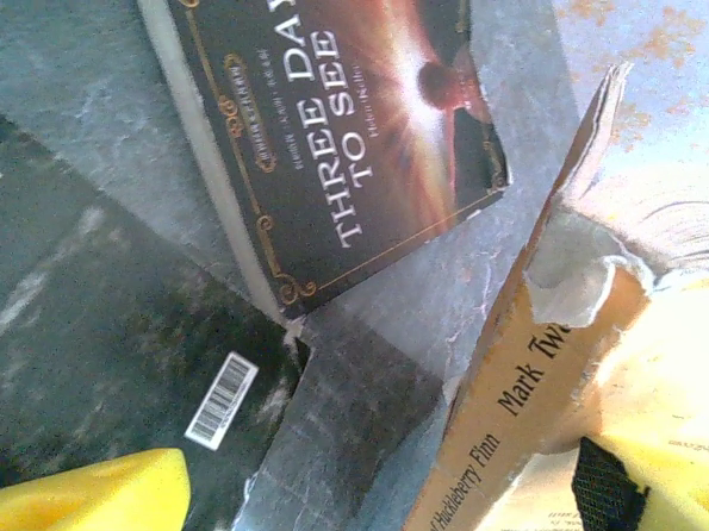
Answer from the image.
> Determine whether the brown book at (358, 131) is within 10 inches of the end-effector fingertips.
Yep.
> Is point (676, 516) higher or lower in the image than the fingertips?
Lower.
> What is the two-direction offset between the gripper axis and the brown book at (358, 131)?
Left 0.4 inches and up 1.7 inches.
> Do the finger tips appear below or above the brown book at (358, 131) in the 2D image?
Below.
